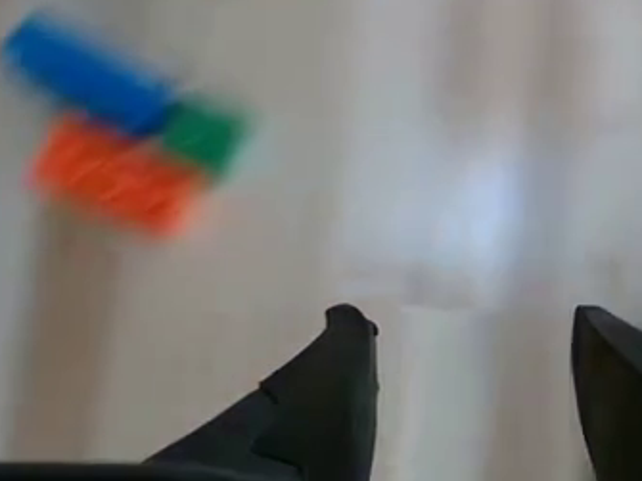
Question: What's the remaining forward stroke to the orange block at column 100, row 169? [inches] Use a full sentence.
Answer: The axial distance from the jaws to the orange block at column 100, row 169 is 6.3 inches.

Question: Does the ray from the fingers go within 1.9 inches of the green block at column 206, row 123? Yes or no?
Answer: No

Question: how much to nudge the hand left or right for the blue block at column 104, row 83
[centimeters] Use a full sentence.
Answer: Centering the tool tip on the blue block at column 104, row 83 calls for a sideways translation of 13.7 centimeters left.

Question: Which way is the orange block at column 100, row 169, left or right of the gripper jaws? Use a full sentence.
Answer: Relative to the gripper, the orange block at column 100, row 169 is on the left.

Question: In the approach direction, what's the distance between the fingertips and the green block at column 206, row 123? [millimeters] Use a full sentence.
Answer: The approach depth from the fingertips to the green block at column 206, row 123 is about 174 millimeters.

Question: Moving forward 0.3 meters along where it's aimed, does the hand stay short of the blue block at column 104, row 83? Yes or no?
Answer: No

